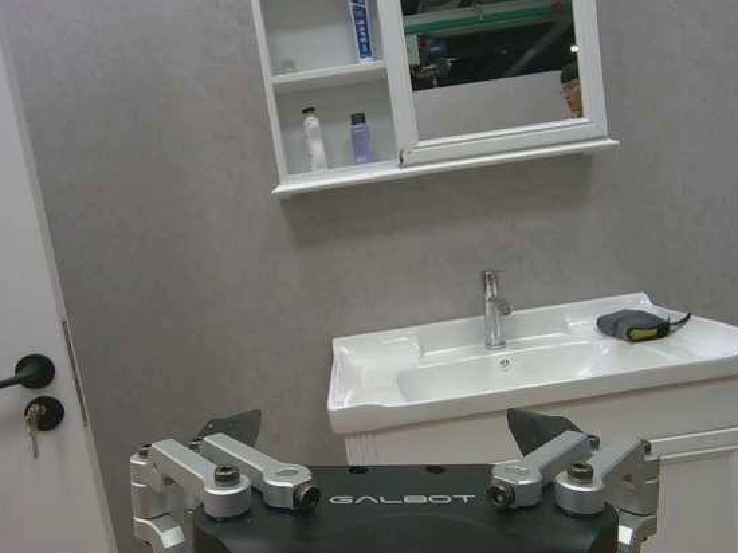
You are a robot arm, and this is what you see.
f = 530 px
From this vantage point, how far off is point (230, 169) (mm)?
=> 1289 mm.
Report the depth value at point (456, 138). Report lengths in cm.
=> 119.1 cm.
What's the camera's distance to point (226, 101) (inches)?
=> 50.2 in.
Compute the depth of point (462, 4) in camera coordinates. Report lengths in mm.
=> 1192 mm.
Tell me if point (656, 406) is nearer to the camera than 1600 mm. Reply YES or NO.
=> YES.
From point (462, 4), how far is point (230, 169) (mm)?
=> 650 mm.
